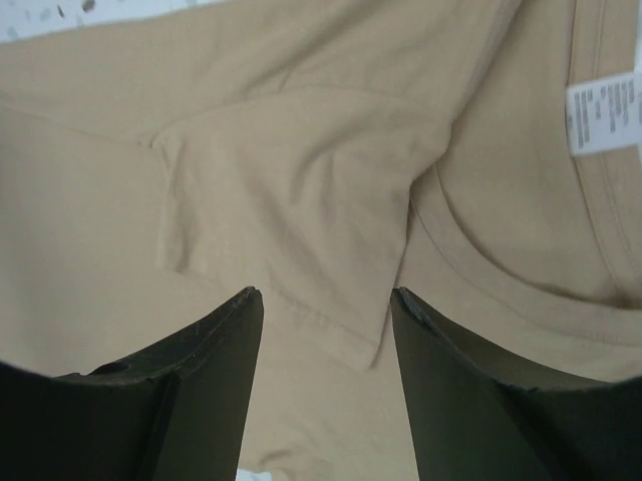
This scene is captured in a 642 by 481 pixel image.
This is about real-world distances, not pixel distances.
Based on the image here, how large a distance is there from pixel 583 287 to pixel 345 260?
13.0 cm

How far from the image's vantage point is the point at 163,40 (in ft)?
0.86

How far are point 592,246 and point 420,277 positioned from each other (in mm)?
88

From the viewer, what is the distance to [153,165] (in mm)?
294

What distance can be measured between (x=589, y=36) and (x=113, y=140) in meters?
0.31

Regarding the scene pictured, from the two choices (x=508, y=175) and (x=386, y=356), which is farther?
(x=386, y=356)

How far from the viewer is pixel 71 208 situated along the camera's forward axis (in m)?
0.35

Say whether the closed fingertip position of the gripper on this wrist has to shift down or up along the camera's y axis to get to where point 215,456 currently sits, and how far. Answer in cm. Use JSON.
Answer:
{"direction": "down", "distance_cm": 3.0}

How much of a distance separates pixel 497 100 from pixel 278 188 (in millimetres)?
136

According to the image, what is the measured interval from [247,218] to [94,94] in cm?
16.3

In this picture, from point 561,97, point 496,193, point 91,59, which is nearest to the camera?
point 561,97

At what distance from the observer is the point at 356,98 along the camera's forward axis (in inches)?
8.69

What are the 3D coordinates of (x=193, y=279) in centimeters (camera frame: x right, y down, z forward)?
(-10.6, 2.5, 30.7)

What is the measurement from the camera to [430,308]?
11.8 centimetres

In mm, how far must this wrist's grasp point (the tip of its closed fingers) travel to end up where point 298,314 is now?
126

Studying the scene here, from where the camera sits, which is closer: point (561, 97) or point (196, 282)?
point (561, 97)

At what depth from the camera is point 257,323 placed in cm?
13.5

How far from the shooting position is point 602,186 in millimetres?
184

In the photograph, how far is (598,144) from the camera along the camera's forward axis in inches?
7.11

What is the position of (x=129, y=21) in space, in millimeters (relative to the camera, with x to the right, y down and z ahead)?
(-138, -156, 270)

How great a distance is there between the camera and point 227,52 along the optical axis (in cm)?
24.6

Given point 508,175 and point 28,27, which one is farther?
point 28,27

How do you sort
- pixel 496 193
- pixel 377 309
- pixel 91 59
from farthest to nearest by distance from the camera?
pixel 91 59 → pixel 377 309 → pixel 496 193

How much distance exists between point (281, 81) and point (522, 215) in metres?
0.16

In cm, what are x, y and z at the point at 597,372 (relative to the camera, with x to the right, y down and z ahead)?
(12.9, 6.1, 18.8)

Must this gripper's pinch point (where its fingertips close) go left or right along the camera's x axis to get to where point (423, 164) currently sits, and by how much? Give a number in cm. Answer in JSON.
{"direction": "right", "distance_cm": 5.3}

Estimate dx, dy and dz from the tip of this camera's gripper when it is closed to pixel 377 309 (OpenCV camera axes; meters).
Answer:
(0.032, 0.022, 0.101)
